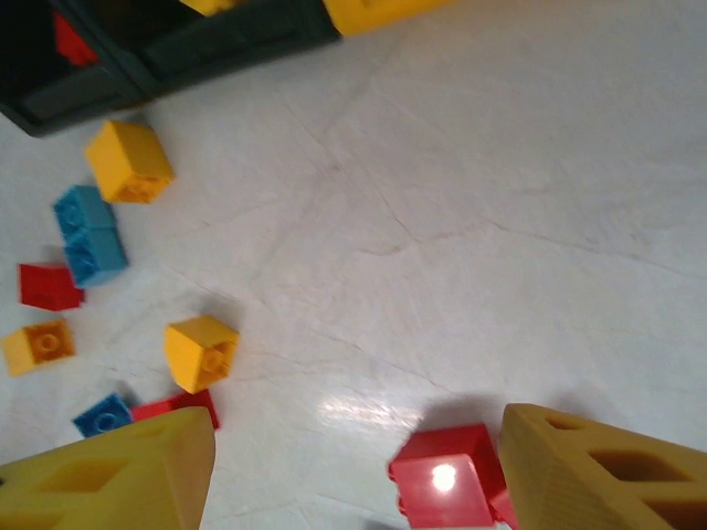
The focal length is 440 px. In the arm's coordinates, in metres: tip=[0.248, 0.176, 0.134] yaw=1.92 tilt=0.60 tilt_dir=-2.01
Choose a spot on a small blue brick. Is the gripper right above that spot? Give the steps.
Small blue brick: at (108, 414)
Going straight down, the gripper lands at: (468, 328)
Gap right in the image ≈ -0.249 m
Gap up in the image ≈ -0.078 m
Image right, in the arm's axes = (cos(yaw), sin(yaw)) = (cos(1.92), sin(1.92)) = (-0.342, 0.940)
Image up, in the arm's axes = (-sin(yaw), cos(yaw)) = (-0.940, -0.342)
Move = gap right · image right + gap up · image up = -0.249 · (-0.342, 0.940) + (-0.078) · (-0.940, -0.342) = (0.158, -0.207) m
Goal = tip + move = (0.248, 0.176) + (0.158, -0.207) = (0.406, -0.031) m
Distance to move = √(0.158² + (-0.207)²) = 0.260 m
Lined up (within 0.02 m)? 0.260 ≥ 0.02, so no
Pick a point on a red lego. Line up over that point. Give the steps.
Red lego: at (48, 287)
Going straight down, the gripper lands at: (468, 328)
Gap right in the image ≈ -0.302 m
Gap up in the image ≈ 0.013 m
Image right, in the arm's axes = (cos(yaw), sin(yaw)) = (cos(1.92), sin(1.92)) = (-0.342, 0.940)
Image up, in the arm's axes = (-sin(yaw), cos(yaw)) = (-0.940, -0.342)
Move = gap right · image right + gap up · image up = -0.302 · (-0.342, 0.940) + 0.013 · (-0.940, -0.342) = (0.091, -0.288) m
Goal = tip + move = (0.248, 0.176) + (0.091, -0.288) = (0.339, -0.112) m
Distance to move = √(0.091² + (-0.288)²) = 0.302 m
Lined up before moving (within 0.02 m)? 0.302 ≥ 0.02, so no
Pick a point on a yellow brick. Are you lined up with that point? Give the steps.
Yellow brick: at (126, 157)
Going straight down, the gripper lands at: (468, 328)
Gap right in the image ≈ -0.191 m
Gap up in the image ≈ 0.094 m
Image right, in the arm's axes = (cos(yaw), sin(yaw)) = (cos(1.92), sin(1.92)) = (-0.342, 0.940)
Image up, in the arm's axes = (-sin(yaw), cos(yaw)) = (-0.940, -0.342)
Move = gap right · image right + gap up · image up = -0.191 · (-0.342, 0.940) + 0.094 · (-0.940, -0.342) = (-0.023, -0.212) m
Goal = tip + move = (0.248, 0.176) + (-0.023, -0.212) = (0.225, -0.036) m
Distance to move = √((-0.023)² + (-0.212)²) = 0.213 m
Lined up (within 0.02 m)? 0.213 ≥ 0.02, so no
